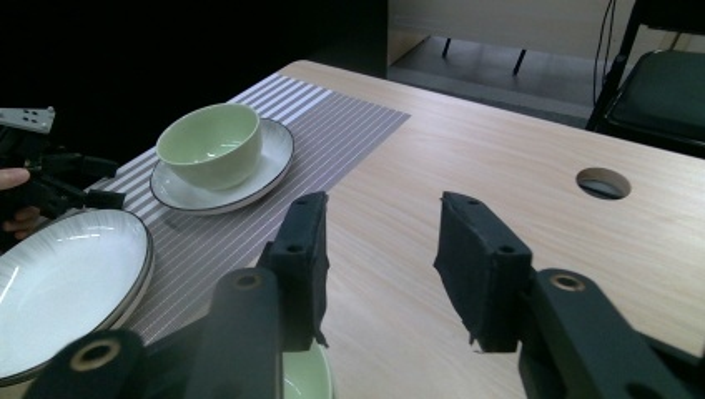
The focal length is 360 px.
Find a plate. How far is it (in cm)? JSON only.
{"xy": [187, 198], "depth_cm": 43.4}
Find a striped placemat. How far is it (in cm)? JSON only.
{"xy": [207, 245], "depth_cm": 39.3}
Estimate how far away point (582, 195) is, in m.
0.370
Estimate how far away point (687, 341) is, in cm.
26.2
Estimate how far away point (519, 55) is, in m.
1.898
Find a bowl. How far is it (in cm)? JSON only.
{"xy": [208, 145], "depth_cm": 47.2}
